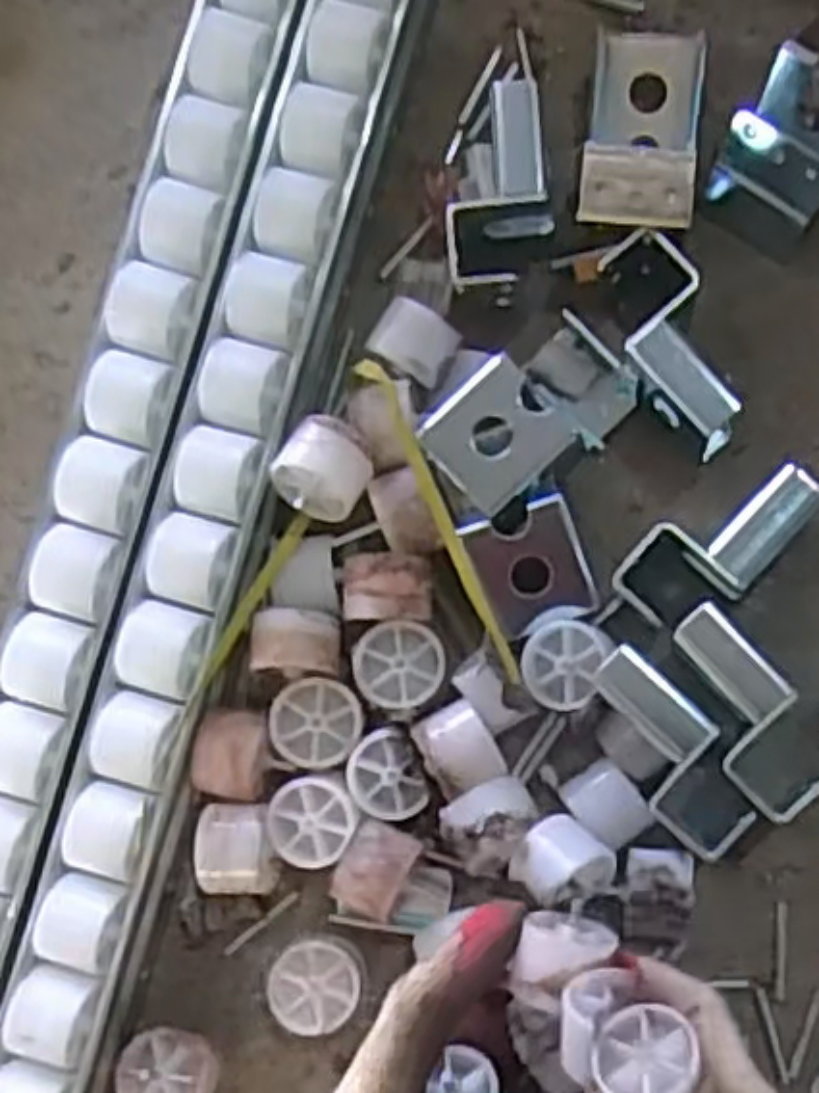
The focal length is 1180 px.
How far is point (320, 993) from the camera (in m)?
0.449
